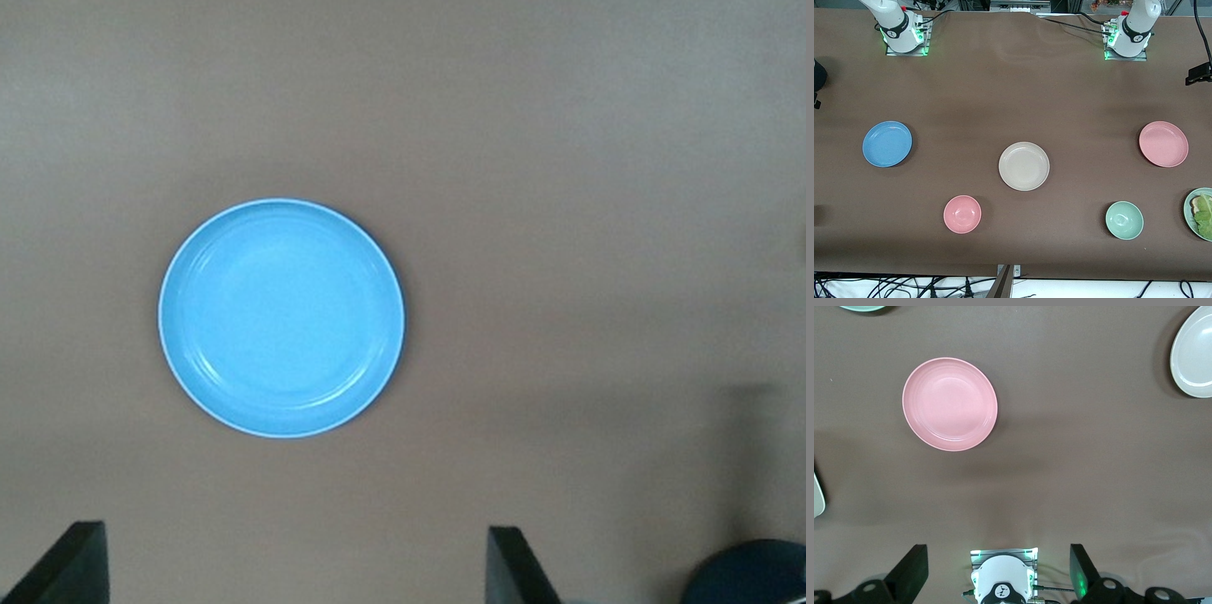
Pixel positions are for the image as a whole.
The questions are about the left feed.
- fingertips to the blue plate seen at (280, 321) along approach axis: 38.4 cm
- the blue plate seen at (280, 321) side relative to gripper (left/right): left
